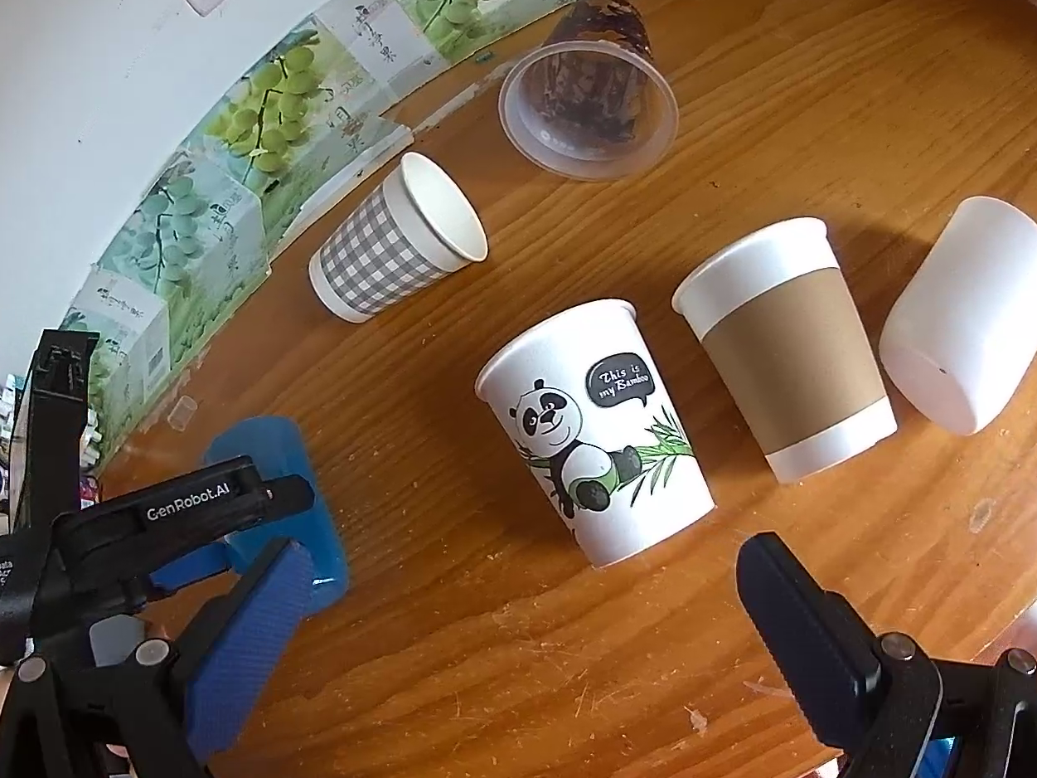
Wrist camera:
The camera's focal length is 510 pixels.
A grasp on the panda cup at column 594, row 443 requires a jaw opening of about 5.7 cm.
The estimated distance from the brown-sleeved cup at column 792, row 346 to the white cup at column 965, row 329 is 7.3 cm.
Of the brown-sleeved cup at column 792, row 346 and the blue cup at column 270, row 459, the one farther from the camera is the blue cup.
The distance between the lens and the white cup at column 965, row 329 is 13.3 cm.
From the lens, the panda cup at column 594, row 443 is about 17.0 cm away.
